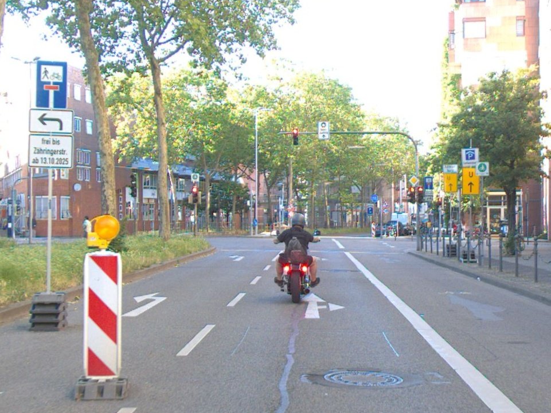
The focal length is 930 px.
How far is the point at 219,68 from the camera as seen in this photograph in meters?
41.3

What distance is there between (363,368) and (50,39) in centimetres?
2544

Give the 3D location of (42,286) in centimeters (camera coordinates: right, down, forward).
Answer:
(-430, 143, 1772)

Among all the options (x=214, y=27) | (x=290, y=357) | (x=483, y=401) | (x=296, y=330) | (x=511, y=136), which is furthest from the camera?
(x=214, y=27)

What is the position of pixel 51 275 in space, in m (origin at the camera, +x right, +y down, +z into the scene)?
(-4.28, 1.28, 18.35)

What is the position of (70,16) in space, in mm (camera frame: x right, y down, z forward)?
(-5703, -5077, 26786)

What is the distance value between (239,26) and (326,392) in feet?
93.3

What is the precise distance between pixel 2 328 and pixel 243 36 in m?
27.3

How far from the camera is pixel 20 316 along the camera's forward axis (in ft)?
47.7

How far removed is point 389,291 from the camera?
830 inches

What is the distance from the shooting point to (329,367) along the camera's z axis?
989 centimetres

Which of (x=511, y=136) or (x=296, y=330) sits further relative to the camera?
(x=511, y=136)

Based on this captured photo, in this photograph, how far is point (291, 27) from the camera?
4121cm

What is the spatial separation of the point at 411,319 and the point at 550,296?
477 centimetres

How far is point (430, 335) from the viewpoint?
1265 cm

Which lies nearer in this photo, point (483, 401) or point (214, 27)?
point (483, 401)

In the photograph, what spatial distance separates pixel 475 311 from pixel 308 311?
9.86 ft

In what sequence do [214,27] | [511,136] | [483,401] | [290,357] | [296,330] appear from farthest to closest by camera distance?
[214,27]
[511,136]
[296,330]
[290,357]
[483,401]

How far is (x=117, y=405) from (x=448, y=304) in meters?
10.6

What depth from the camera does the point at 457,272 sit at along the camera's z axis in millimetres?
29084

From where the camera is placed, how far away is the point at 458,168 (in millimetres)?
36624

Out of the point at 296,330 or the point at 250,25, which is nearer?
the point at 296,330

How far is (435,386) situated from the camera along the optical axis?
864 cm
